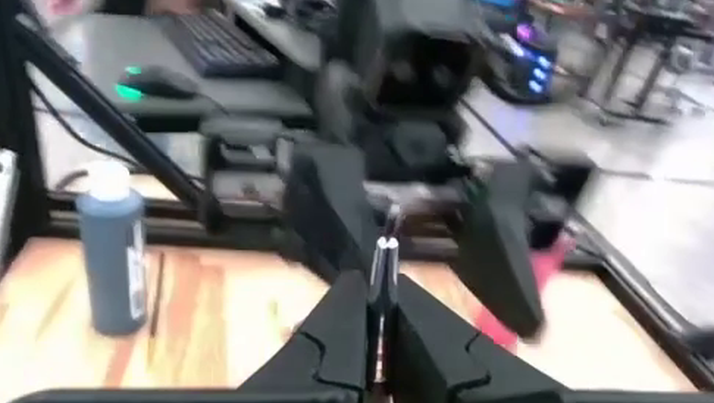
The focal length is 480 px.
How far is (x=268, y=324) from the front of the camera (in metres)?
0.478

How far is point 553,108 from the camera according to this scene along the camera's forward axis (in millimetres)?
4480

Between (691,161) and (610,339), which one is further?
(691,161)

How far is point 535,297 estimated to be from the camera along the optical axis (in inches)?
6.46

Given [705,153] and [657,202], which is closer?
[657,202]

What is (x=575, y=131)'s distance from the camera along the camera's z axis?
13.207ft

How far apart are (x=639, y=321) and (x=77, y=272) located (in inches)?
25.96

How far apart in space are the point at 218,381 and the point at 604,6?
16.832ft

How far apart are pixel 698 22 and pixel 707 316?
302.5 centimetres

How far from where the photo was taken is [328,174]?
186 mm

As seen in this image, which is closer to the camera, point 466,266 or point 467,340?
point 467,340

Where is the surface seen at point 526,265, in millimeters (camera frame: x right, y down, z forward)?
(61, 23, 175)

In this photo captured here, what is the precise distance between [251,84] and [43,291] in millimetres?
536

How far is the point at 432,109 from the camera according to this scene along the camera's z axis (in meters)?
0.229

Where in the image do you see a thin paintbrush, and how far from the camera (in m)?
[157,297], 0.475 m

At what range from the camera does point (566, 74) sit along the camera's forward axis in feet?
16.038

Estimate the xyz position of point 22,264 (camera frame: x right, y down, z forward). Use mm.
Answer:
(-349, 65, 475)

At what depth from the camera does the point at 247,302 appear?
0.498 m
